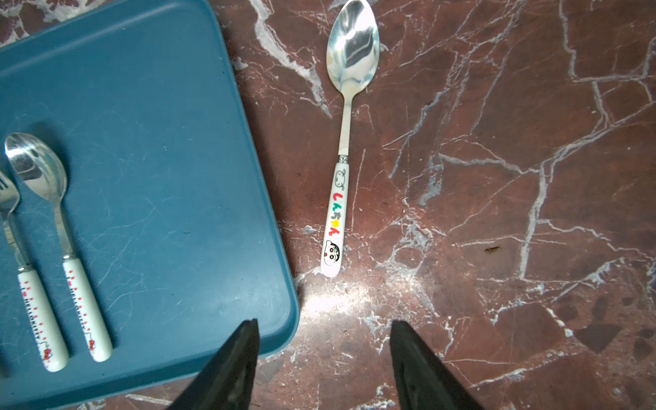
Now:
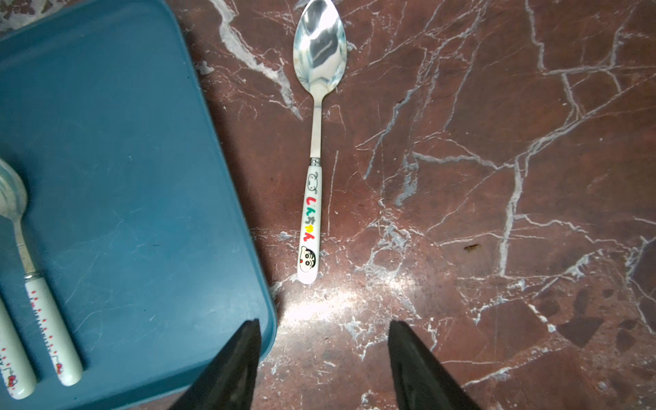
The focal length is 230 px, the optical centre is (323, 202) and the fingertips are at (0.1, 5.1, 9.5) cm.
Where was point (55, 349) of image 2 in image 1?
[89, 326]
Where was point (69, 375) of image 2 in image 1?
[101, 351]
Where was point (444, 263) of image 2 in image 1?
[464, 263]
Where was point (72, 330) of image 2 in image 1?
[104, 309]
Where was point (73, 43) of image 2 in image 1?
[115, 36]
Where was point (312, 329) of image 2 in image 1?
[331, 321]
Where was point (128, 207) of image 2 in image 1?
[161, 195]
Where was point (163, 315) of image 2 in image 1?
[190, 300]
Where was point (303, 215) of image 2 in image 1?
[329, 210]
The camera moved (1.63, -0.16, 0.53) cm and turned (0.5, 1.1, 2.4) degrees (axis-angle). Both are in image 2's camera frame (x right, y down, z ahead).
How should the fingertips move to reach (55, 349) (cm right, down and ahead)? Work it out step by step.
Same point in image 1: (89, 326)
Lens distortion: small
With the camera's turn undone = (89, 326) rotated by (-0.5, -1.1, -2.4) degrees = (84, 341)
Parallax in x = 84 − 55 = 29 px
Pixels from centre = 84 − 323 = -239 px
Depth = (focal length × move right − pixels from centre × move ahead) ÷ parallax = (230 × 1.63 − (-239) × 0.53) ÷ 29 = (374.9 − (-126.67)) ÷ 29 = 501.57 ÷ 29 = 17.3 cm
Right of the camera ≈ -20.1 cm
Down from the camera ≈ 10.3 cm
From the fingertips = (right, down, depth) − fingertips = (-20.1, 10.3, 17.3) − (0.1, 5.1, 9.5) = (-20.2, 5.2, 7.8) cm
If I closed now, would that point be between the fingertips? no
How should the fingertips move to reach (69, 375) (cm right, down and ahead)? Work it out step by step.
Same point in image 1: (101, 351)
Lens distortion: small
With the camera's turn undone = (101, 351) rotated by (-0.5, -1.1, -2.4) degrees = (98, 366)
Parallax in x = 98 − 69 = 29 px
Pixels from centre = 98 − 323 = -225 px
Depth = (focal length × move right − pixels from centre × move ahead) ÷ parallax = (230 × 1.63 − (-225) × 0.53) ÷ 29 = (374.9 − (-119.25)) ÷ 29 = 494.15 ÷ 29 = 17.0 cm
Right of the camera ≈ -18.8 cm
Down from the camera ≈ 12.0 cm
From the fingertips = (right, down, depth) − fingertips = (-18.8, 12.0, 17.0) − (0.1, 5.1, 9.5) = (-18.9, 6.9, 7.5) cm
If I closed now, would that point be between the fingertips? no
